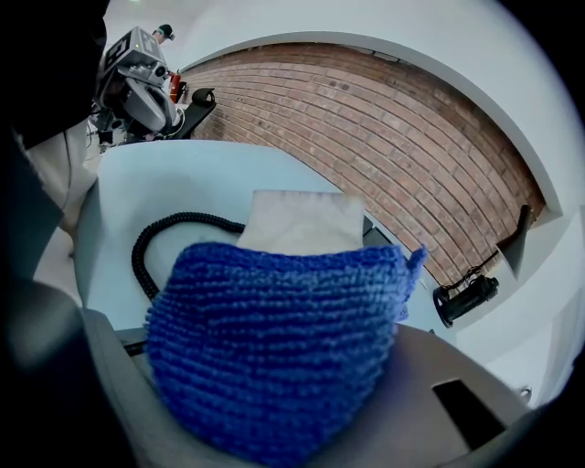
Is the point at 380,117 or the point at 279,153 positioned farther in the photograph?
the point at 279,153

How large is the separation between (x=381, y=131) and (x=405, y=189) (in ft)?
0.864

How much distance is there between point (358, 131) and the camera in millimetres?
494

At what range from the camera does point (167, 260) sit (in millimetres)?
127

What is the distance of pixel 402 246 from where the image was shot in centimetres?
49.7

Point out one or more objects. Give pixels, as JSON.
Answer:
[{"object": "cloth", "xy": [273, 338]}, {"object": "telephone", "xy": [375, 237]}]

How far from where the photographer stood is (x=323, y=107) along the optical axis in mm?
538

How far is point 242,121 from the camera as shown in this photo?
87.5 centimetres

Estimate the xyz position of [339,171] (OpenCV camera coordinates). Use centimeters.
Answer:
(22.0, -28.9, 60.7)

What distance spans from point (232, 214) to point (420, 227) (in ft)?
2.239

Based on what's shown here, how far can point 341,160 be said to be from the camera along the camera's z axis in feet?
1.920

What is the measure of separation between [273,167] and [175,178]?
32.0cm

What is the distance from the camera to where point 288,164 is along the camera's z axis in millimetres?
573

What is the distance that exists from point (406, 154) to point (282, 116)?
68.9 cm

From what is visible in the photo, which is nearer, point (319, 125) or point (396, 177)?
point (396, 177)

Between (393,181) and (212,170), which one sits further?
(393,181)

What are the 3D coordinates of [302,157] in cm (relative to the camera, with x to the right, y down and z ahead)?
(4.8, -40.6, 69.8)

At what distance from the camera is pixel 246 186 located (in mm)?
303
